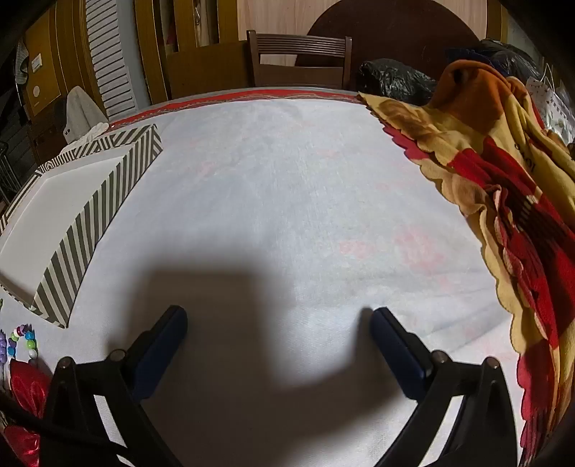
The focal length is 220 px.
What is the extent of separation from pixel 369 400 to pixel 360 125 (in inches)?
12.76

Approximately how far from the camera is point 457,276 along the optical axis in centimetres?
12.6

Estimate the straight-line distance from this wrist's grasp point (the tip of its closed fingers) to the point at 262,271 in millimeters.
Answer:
24

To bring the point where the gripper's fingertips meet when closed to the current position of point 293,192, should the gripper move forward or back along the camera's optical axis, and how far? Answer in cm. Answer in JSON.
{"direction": "forward", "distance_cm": 4.6}

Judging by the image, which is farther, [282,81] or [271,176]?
[282,81]

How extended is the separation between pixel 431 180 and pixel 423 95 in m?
0.578

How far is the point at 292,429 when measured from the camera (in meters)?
0.079

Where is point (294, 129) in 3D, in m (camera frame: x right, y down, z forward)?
(0.021, -0.146, 0.250)

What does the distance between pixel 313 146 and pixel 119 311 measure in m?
0.237

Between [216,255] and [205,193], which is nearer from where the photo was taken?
[216,255]

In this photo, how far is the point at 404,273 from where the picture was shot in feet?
0.427

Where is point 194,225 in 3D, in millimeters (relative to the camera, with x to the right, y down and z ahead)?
(-62, -15, 154)

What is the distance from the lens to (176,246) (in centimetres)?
14.3

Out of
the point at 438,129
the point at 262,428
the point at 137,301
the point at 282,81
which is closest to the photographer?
the point at 262,428

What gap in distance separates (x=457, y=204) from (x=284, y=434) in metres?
0.251

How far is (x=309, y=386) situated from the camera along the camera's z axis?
0.092 metres

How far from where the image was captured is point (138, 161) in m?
0.183

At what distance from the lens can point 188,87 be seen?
67.2 cm

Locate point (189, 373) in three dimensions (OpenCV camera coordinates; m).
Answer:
(-0.046, 0.067, 0.094)

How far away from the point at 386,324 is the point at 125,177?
0.770 ft

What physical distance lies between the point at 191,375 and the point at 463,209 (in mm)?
273

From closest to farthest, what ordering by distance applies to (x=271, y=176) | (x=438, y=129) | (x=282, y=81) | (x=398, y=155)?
1. (x=271, y=176)
2. (x=398, y=155)
3. (x=438, y=129)
4. (x=282, y=81)

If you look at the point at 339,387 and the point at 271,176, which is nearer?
the point at 339,387

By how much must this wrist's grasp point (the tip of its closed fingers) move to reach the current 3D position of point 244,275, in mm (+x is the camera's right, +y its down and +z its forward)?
(-21, -19, 1)

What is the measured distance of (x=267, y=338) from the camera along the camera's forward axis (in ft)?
0.354

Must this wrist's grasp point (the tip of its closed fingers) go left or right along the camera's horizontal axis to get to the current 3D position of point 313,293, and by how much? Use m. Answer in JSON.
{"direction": "right", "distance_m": 0.019}

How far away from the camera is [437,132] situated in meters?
0.281
